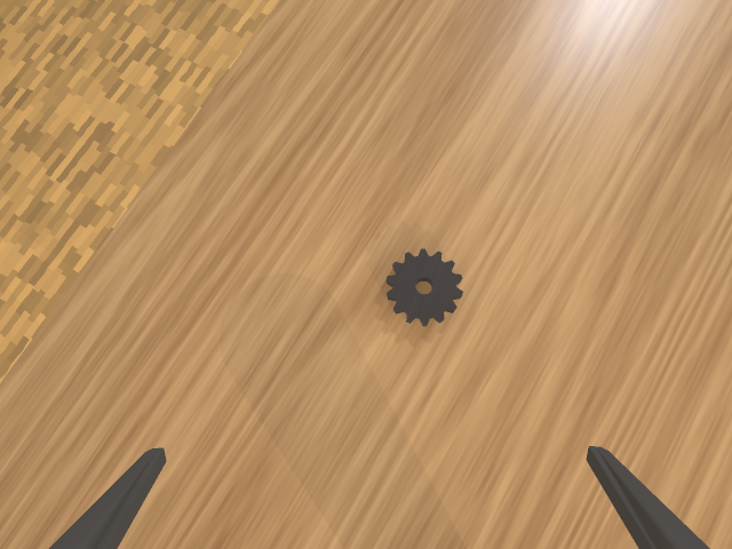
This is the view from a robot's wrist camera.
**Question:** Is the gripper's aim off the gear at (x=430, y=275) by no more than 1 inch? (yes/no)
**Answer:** No.

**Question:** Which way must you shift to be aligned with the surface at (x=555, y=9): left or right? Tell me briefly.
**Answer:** I'd say right.

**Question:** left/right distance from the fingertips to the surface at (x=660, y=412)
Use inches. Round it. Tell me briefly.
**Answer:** Roughly 6 inches right.

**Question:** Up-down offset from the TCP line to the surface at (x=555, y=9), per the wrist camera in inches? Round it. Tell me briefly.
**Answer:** Moving 6 inches up aligns it.

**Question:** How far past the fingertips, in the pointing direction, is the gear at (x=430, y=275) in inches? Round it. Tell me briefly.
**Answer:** Roughly 7 inches.

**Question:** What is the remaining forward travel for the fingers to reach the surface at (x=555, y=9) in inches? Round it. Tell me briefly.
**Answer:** That'd be 11 inches.

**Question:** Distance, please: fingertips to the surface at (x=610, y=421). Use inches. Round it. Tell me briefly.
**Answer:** 8 inches from the fingertips.

